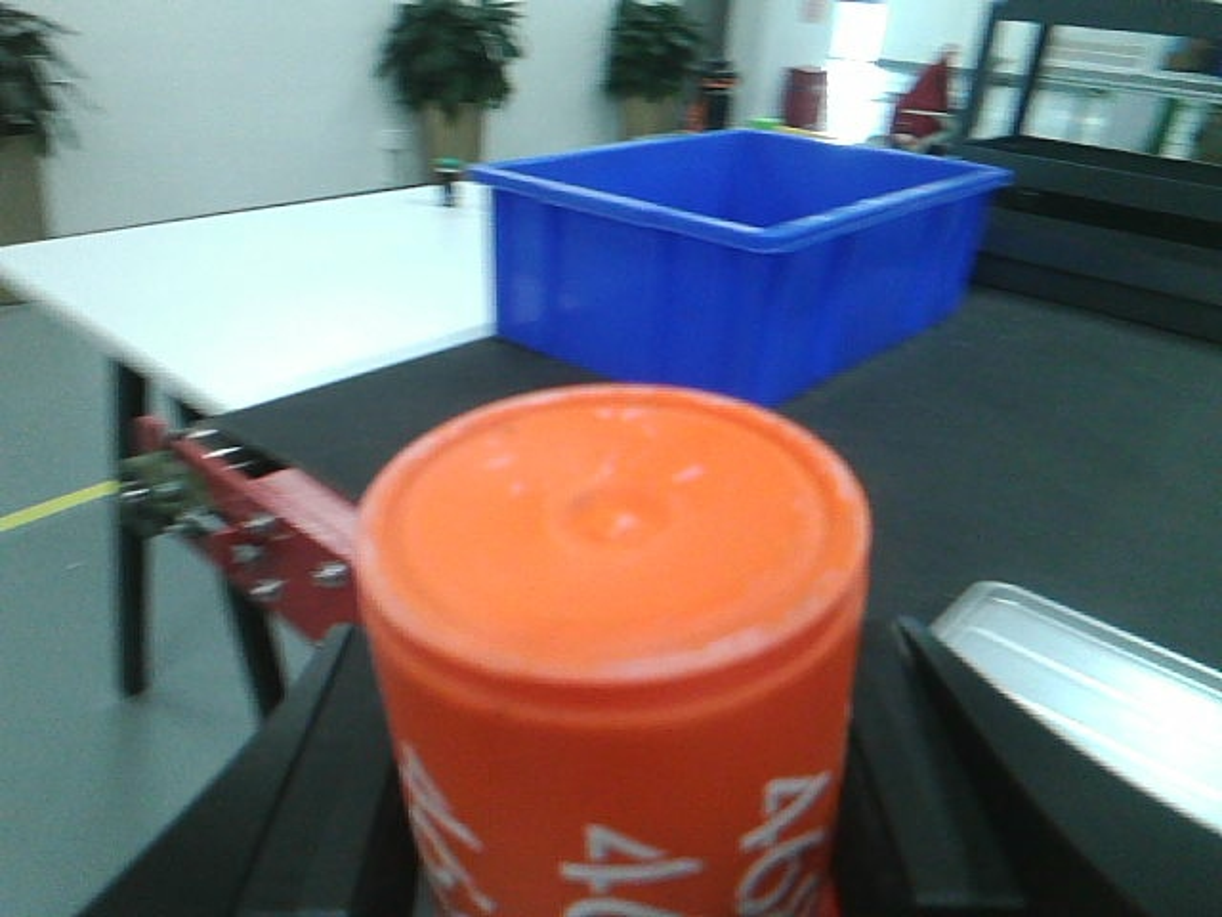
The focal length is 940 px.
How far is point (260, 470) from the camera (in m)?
0.736
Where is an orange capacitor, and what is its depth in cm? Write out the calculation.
Location: (611, 554)
Opposite edges: (371, 650), (856, 650)
Size in pixels = 856 - 371 = 485 px
Real size ≈ 4.1 cm
Distance from the camera = focal length * real size / size in pixels = 940 * 4.1 / 485 = 7.9 cm
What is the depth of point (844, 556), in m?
0.079
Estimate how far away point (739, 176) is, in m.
1.209
